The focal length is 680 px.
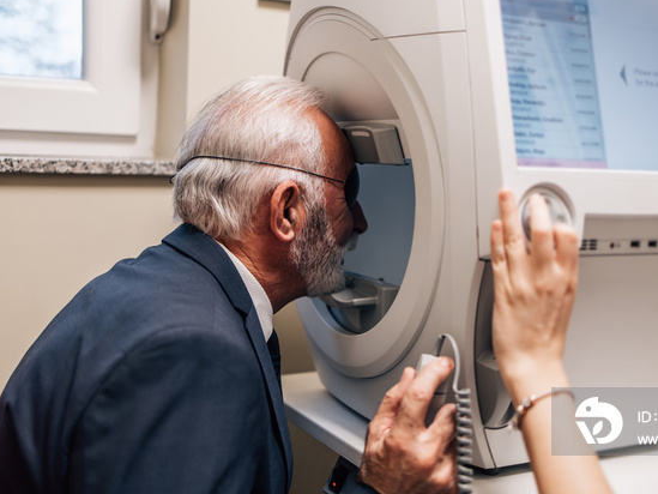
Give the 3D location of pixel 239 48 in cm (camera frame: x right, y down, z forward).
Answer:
(-18, -40, 139)

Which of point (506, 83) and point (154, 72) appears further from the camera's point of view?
point (154, 72)

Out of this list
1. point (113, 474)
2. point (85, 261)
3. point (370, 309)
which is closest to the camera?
point (113, 474)

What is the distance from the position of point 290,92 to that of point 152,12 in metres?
0.55

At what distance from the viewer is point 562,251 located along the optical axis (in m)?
0.73

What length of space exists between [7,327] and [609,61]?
109 cm

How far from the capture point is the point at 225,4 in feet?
4.51

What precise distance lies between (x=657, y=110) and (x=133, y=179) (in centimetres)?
93

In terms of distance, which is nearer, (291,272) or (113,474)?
(113,474)

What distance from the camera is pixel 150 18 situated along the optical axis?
4.75ft

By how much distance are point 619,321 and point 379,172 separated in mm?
462

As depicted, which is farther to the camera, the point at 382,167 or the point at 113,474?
the point at 382,167

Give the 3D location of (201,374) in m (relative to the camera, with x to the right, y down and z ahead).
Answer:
(-0.14, 0.14, 0.74)

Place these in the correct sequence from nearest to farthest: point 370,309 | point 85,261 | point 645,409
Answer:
point 645,409 → point 370,309 → point 85,261

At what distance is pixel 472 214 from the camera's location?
0.76 meters

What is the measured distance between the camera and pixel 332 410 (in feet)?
3.66

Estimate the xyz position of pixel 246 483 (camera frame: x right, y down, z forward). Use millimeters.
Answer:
(-92, 264, 761)

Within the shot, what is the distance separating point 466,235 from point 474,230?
1 cm

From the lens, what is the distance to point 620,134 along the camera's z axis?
80cm

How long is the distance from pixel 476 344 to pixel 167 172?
0.75 meters

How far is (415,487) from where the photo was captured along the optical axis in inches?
31.3

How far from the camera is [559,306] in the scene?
2.44 feet

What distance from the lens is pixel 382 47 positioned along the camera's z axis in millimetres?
870
